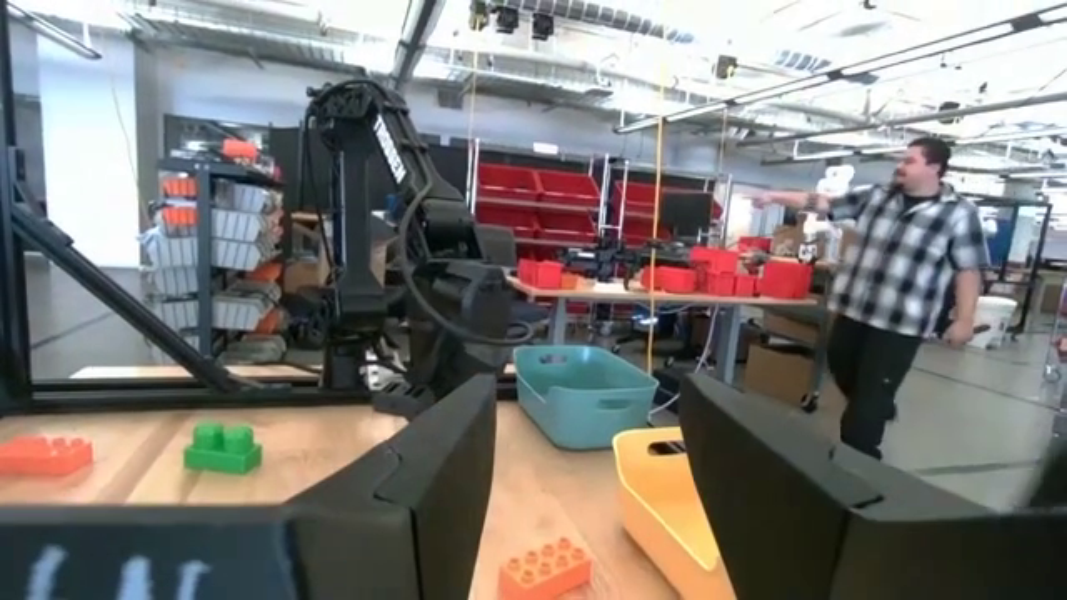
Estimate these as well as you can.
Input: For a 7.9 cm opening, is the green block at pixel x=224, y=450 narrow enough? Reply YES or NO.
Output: YES
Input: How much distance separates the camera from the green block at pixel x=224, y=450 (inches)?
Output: 20.2 in
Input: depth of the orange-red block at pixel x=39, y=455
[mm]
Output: 476 mm
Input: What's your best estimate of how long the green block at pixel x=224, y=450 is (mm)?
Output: 66 mm
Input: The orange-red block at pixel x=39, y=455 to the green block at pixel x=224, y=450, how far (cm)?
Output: 14.8 cm
